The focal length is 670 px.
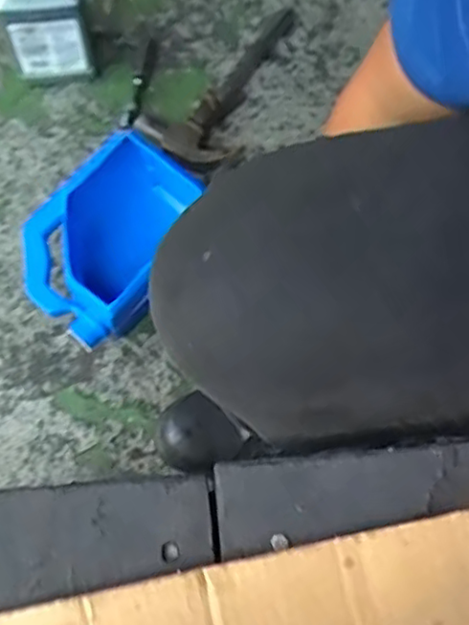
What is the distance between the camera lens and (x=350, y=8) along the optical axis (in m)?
0.91

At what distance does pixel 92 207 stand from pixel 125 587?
1.767ft

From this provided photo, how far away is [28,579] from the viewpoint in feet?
0.97

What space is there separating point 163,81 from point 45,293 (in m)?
0.32

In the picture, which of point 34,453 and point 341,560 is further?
point 34,453

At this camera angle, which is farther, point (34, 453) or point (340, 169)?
point (34, 453)

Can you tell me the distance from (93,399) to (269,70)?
0.47 m

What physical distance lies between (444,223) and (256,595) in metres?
0.19

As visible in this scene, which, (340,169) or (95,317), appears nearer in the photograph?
(340,169)

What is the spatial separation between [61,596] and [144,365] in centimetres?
46.9

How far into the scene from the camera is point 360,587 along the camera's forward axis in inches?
11.76

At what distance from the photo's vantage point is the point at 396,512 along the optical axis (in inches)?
12.45

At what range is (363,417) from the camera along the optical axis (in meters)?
0.33

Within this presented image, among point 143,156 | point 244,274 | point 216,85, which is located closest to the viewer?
point 244,274

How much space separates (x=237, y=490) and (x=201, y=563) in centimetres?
3.8

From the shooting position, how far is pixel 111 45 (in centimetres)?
87.4

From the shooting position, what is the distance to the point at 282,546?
12.25 inches

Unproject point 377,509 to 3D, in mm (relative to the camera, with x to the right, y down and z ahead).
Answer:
(69, 95, 317)

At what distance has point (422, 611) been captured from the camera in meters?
0.29

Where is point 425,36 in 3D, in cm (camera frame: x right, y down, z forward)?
(9.9, -14.3, 36.9)

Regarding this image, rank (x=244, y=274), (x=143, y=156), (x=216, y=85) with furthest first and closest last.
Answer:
1. (x=216, y=85)
2. (x=143, y=156)
3. (x=244, y=274)

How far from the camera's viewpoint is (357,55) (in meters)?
0.90

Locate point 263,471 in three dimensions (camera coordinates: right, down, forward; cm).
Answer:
(1.4, 7.8, 32.0)
